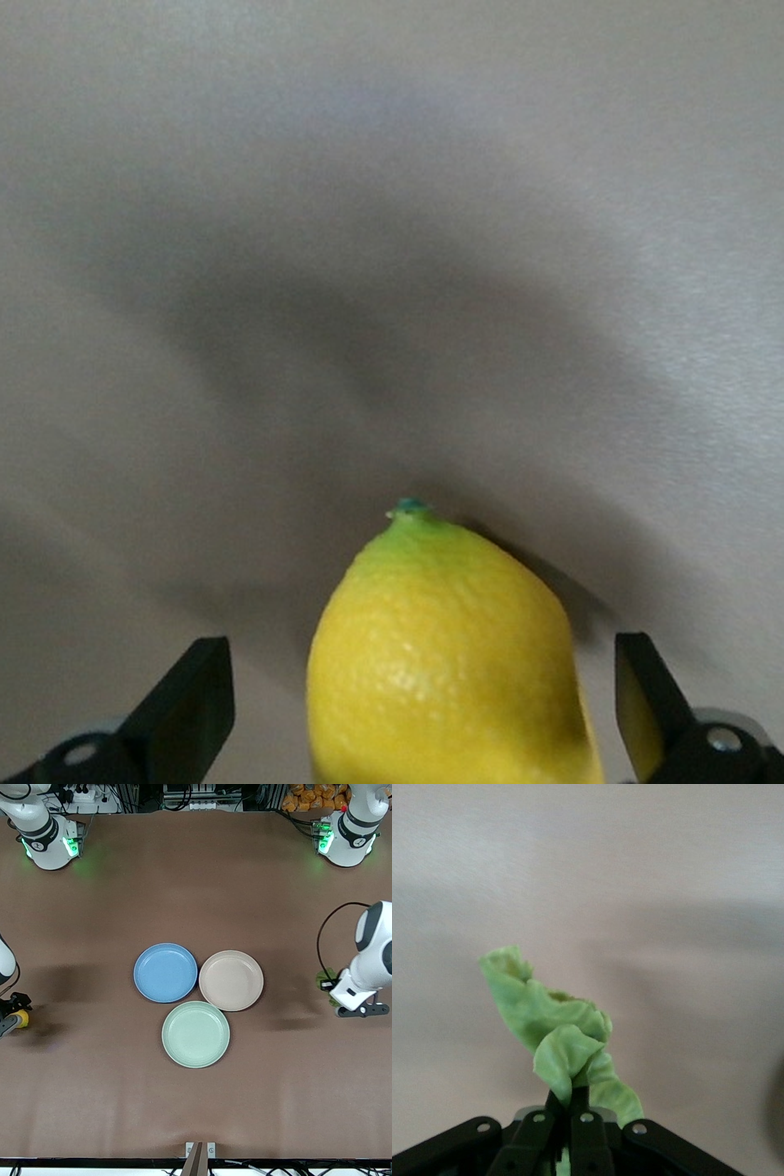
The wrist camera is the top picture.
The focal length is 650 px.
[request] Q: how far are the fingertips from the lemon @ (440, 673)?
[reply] Around 4.6 cm, I'd say.
